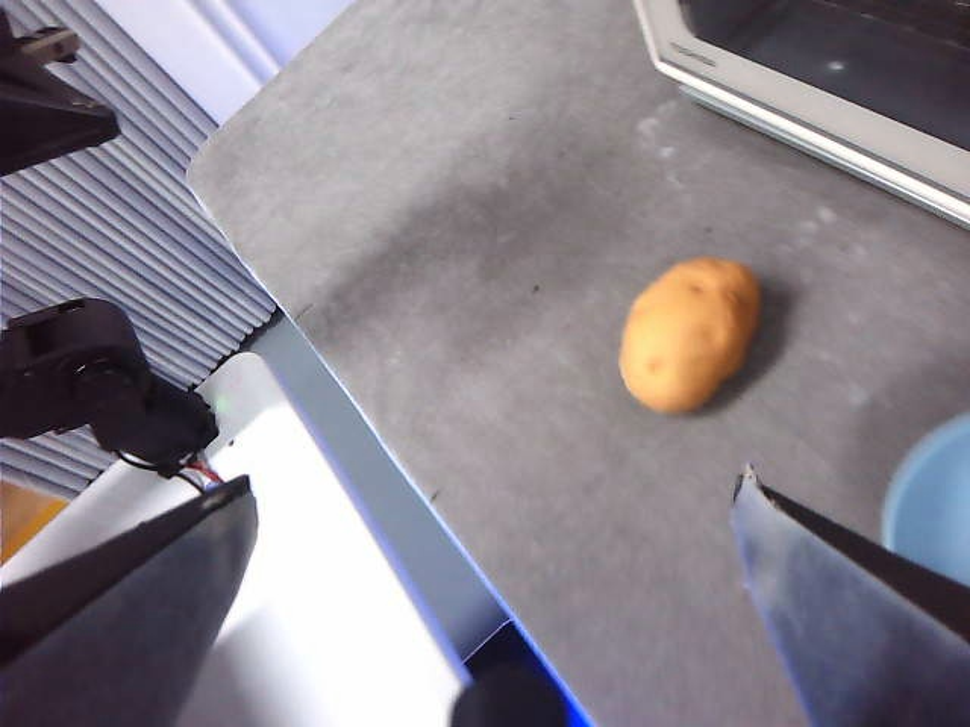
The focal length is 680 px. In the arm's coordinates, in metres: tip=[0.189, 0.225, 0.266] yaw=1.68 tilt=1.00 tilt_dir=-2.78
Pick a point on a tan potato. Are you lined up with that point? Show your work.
Tan potato: pixel (691, 324)
Going straight down, the gripper lands at: (679, 685)
Error right in the picture ≈ 0.038 m
Error up in the picture ≈ 0.163 m
Picture right, in the arm's axes = (cos(yaw), sin(yaw)) = (cos(1.68), sin(1.68)) = (-0.109, 0.994)
Picture up, in the arm's axes = (-sin(yaw), cos(yaw)) = (-0.994, -0.109)
Move = error right × picture right + error up × picture up = 0.038 × (-0.109, 0.994) + 0.163 × (-0.994, -0.109) = (-0.166, 0.020) m
Target = tip + move = (0.189, 0.225) + (-0.166, 0.020) = (0.023, 0.245) m
Distance to move = √((-0.166)² + 0.020²) = 0.167 m
Lined up (within 0.02 m)? 0.167 ≥ 0.02, so no
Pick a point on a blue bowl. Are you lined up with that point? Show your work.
Blue bowl: pixel (928, 499)
Going straight down, the gripper lands at: (679, 685)
Error right in the picture ≈ 0.122 m
Error up in the picture ≈ 0.064 m
Picture right, in the arm's axes = (cos(yaw), sin(yaw)) = (cos(1.68), sin(1.68)) = (-0.109, 0.994)
Picture up, in the arm's axes = (-sin(yaw), cos(yaw)) = (-0.994, -0.109)
Move = error right × picture right + error up × picture up = 0.122 × (-0.109, 0.994) + 0.064 × (-0.994, -0.109) = (-0.077, 0.114) m
Target = tip + move = (0.189, 0.225) + (-0.077, 0.114) = (0.112, 0.339) m
Distance to move = √((-0.077)² + 0.114²) = 0.138 m
Lined up (within 0.02 m)? 0.138 ≥ 0.02, so no
